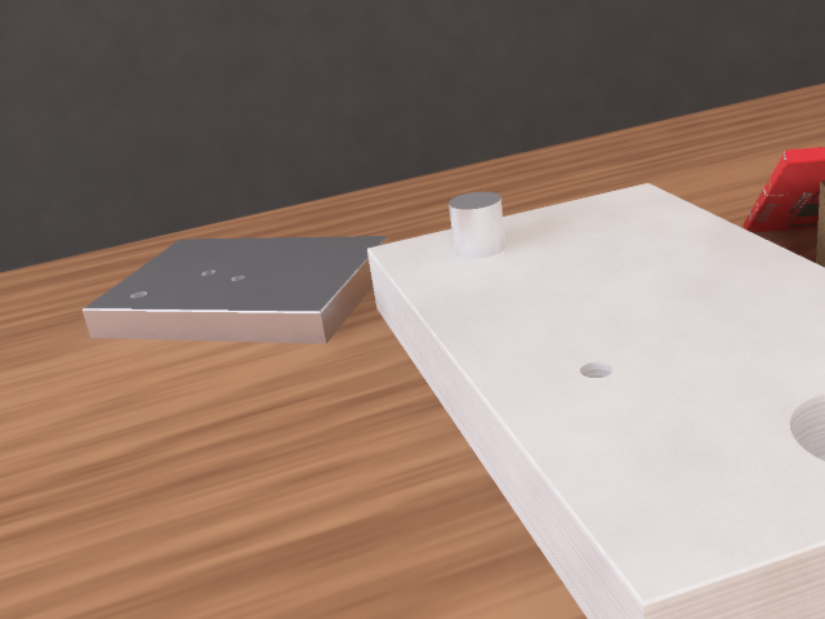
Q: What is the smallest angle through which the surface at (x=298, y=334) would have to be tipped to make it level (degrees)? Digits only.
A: 90
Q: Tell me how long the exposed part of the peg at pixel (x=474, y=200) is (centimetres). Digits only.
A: 1.8
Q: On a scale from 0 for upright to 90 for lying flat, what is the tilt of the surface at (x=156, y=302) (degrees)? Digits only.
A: 90
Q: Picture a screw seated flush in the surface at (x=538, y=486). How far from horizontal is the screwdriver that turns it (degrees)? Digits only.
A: 0
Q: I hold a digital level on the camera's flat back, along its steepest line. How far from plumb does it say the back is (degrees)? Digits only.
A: 25
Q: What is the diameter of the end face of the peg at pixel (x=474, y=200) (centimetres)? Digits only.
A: 1.8
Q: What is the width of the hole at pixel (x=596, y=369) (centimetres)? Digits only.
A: 0.9
